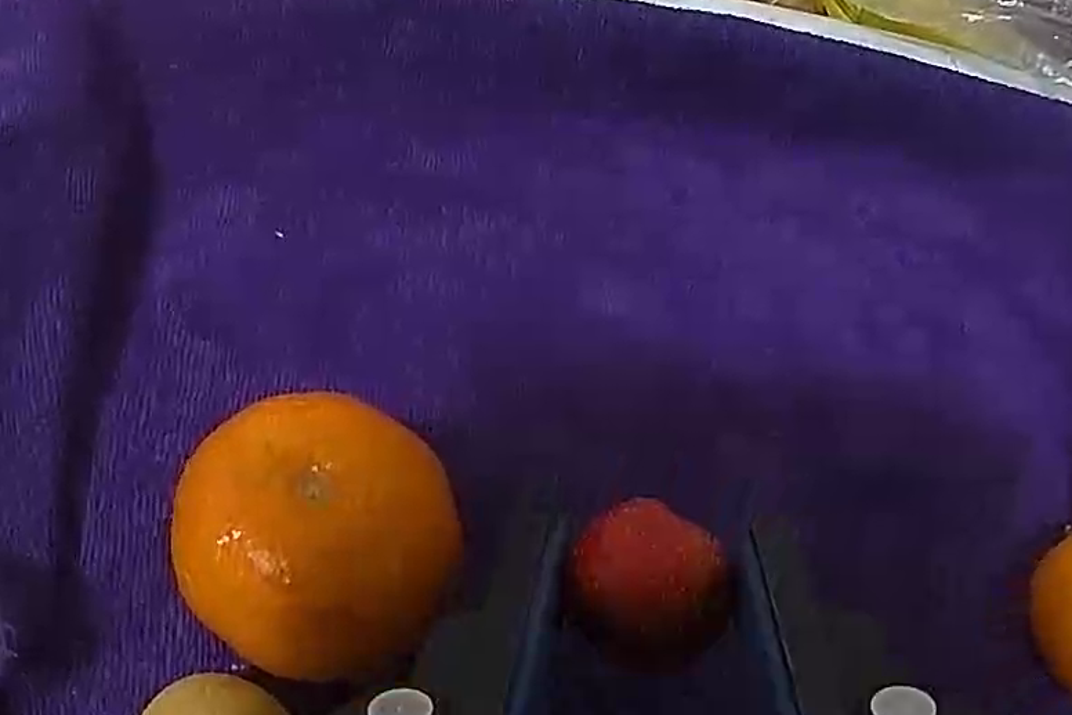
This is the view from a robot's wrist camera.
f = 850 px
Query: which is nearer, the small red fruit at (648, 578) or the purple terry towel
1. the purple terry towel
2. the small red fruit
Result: 2
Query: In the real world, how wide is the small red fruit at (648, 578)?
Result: 2.3 cm
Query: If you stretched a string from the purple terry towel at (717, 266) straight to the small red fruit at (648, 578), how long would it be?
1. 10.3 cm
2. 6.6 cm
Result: 1
